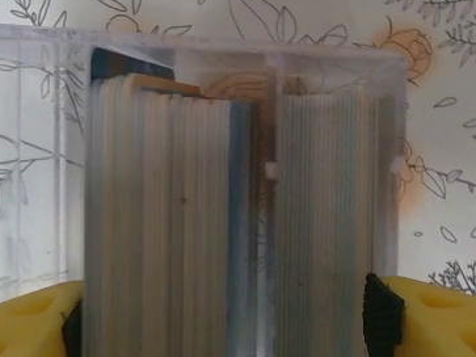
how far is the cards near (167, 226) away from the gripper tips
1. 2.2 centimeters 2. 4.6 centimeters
1
